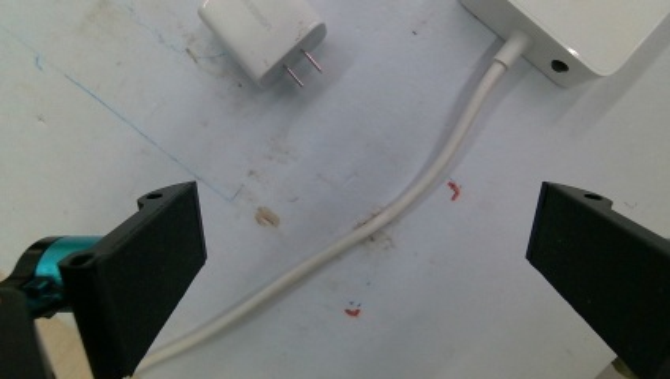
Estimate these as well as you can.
Tell which is farther away: point (68, 49) or the strip near (577, 38). Answer: point (68, 49)
Measure how far the strip near (577, 38) and point (68, 49) are from each other. (Unit: inches) Number only. Answer: 11.0
Depth to point (411, 296), please. (Unit: inches) Number only. Answer: 8.4
Along the viewing direction, how far away is point (38, 133)? (Unit: inches) Number only. Answer: 8.2
I want to know how far point (368, 337) is from the camera. (Unit: inches) Number only. Answer: 8.5
distance point (411, 296) and point (365, 212)
(Unit: inches) Number only. Answer: 2.4
Where along the depth axis is point (297, 310), counting from the camera? (Unit: inches) Number only. Answer: 8.5
